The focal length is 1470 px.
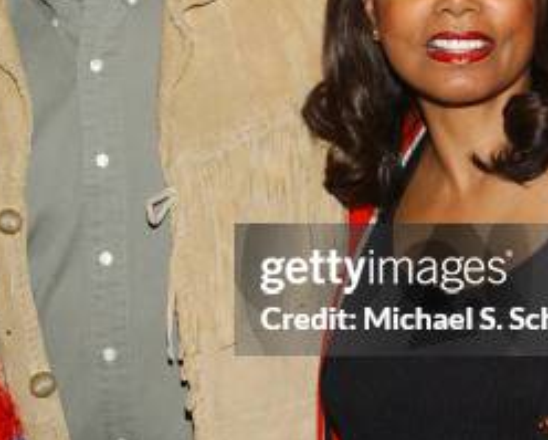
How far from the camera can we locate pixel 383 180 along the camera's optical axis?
105 inches

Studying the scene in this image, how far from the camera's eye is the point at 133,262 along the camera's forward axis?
8.95 ft

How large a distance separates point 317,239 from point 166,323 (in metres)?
0.33

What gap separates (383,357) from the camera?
2.51 meters

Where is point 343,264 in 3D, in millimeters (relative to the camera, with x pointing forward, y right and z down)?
(2721, 125, 79)

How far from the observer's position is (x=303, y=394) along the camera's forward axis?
280 cm

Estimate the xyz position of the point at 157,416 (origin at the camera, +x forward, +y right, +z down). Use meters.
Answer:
(2.76, -0.22, 0.36)

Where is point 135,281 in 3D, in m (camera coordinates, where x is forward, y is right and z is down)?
(2.73, -0.25, 0.11)

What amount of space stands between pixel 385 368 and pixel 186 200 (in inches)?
19.2

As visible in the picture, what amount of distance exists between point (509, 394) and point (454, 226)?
1.07 feet

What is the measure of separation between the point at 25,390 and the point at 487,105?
985 millimetres

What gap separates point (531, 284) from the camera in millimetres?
2389

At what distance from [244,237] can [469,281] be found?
0.47 metres

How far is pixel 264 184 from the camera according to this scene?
277cm

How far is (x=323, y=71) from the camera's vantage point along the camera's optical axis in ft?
8.99

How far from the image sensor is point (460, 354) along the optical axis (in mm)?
2411

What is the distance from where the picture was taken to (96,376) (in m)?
2.73

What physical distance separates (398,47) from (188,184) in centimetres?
49
